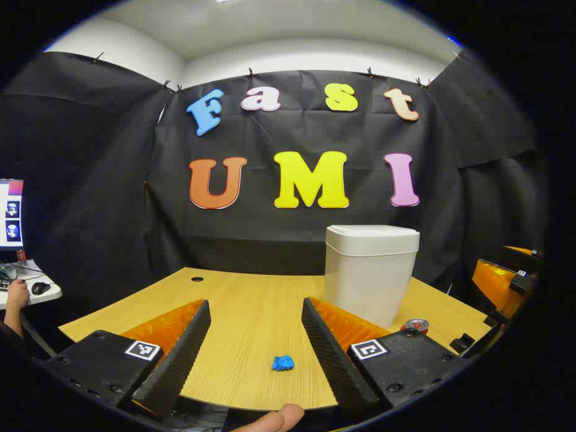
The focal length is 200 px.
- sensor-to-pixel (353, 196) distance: 0.825 m
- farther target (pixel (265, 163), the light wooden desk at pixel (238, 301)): Pixel (265, 163)
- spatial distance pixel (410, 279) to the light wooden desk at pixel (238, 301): 0.457 m
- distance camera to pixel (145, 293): 0.446 m
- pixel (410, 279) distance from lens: 0.341 m
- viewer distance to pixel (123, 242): 0.667 m
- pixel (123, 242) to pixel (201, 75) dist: 1.260 m
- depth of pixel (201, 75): 0.898 m
